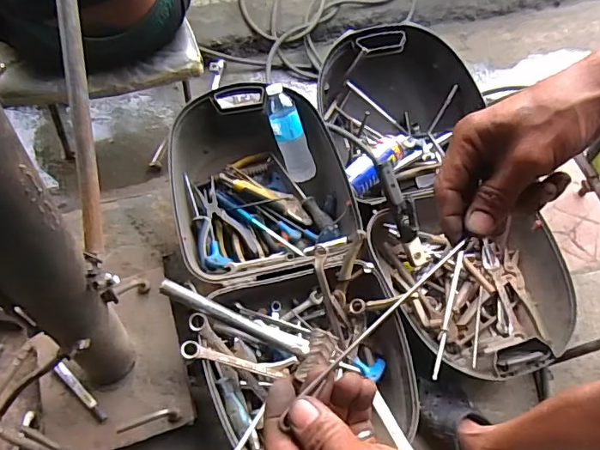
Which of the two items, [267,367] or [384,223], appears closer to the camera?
[267,367]

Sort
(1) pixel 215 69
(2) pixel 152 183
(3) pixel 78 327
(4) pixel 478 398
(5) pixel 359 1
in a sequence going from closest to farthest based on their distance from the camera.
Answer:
(3) pixel 78 327, (4) pixel 478 398, (2) pixel 152 183, (1) pixel 215 69, (5) pixel 359 1

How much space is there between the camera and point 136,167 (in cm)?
136.0

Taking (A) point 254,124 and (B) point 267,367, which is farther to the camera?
(A) point 254,124

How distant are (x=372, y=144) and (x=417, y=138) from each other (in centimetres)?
13.5

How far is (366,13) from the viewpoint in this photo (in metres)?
1.743

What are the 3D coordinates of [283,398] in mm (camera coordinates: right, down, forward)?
(-10, 106, 302)

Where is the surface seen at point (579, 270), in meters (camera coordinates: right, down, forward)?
(0.678, 0.109, 1.194)

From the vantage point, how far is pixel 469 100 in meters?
1.205

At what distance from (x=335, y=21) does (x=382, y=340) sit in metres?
1.168

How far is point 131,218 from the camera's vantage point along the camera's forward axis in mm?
1128

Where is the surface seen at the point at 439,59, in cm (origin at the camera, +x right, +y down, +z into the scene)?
(33.4, -39.7, 118.4)

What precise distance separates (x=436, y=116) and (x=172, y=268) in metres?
0.731

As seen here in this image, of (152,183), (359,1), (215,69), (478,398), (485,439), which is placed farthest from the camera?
(359,1)

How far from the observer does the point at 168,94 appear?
1467mm

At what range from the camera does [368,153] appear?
1109 mm

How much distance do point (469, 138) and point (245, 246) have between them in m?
0.776

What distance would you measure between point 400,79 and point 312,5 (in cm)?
64.2

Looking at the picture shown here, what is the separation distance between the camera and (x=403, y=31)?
115.1 cm

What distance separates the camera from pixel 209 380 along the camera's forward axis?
0.847 meters

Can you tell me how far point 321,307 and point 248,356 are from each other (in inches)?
7.02

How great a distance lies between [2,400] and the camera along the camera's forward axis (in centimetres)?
87.7

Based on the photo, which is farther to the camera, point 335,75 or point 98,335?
point 335,75
